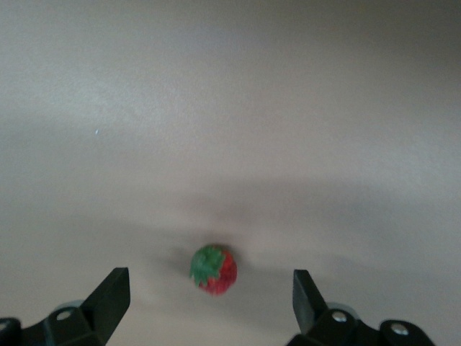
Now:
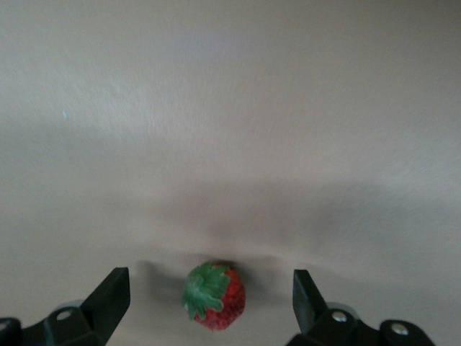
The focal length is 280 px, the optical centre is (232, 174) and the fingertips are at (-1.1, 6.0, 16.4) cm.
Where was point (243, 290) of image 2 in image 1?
[236, 266]
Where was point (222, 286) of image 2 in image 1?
[219, 262]
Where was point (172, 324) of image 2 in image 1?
[180, 290]
